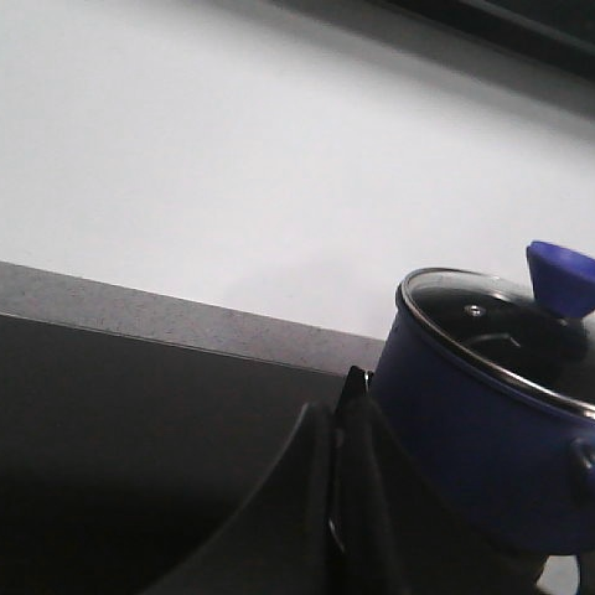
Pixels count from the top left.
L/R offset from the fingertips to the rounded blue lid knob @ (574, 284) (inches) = 5 right
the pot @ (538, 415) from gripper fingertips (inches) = 7
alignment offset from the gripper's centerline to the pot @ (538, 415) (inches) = 4 right; 3 down
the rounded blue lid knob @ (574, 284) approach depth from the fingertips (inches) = 7
